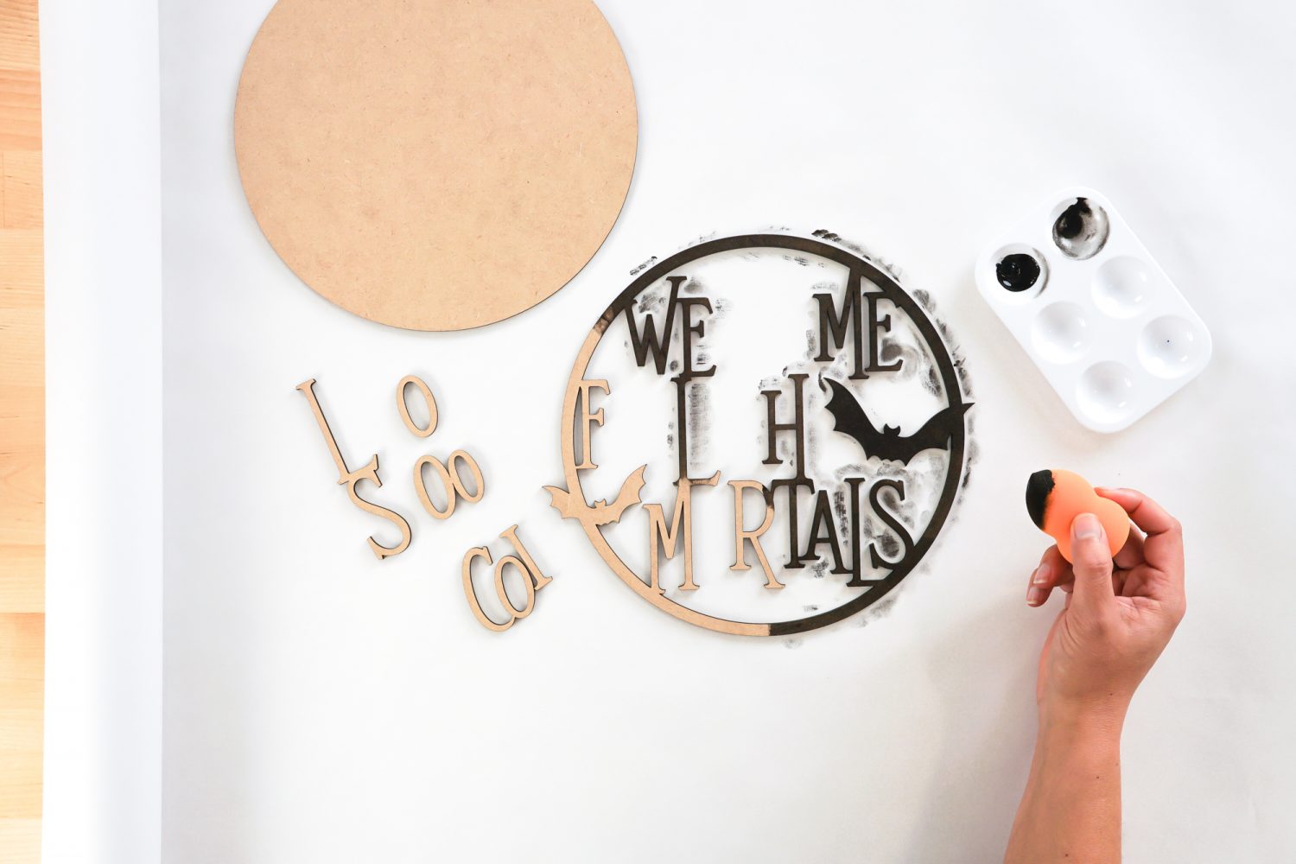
Please give distance of the small bat cutout @ (891,434) from the white paint palette @ (1093,308). In mm, please. A rough figure will do. Use a full sentence.
Answer: The segment joining the small bat cutout @ (891,434) and the white paint palette @ (1093,308) has a length of 129 millimetres.
Quick check: width of the circular sign frame, in mm? A rough figure will do. Use a full sentence.
Answer: The width of the circular sign frame is 226 millimetres.
Quick question, how long is the white paint palette, in mm? A rough figure will do. Use a full sentence.
Answer: In real life, the white paint palette is about 126 millimetres long.
In the actual world, the orange makeup sponge @ (1070,504) is how far from the circular sign frame @ (945,383), in mm? A rough figure will do. Use a full sentence.
Answer: The straight-line distance between the orange makeup sponge @ (1070,504) and the circular sign frame @ (945,383) is 98 millimetres.
How wide is the white paint palette, for grasping purposes, in mm? A rough figure will do. Use a full sentence.
Answer: In reality, the white paint palette is 87 millimetres wide.
Would a 83 millimetres slot accommodate the orange makeup sponge widthwise? Write 1 for yes and 0 for no.
Answer: 1
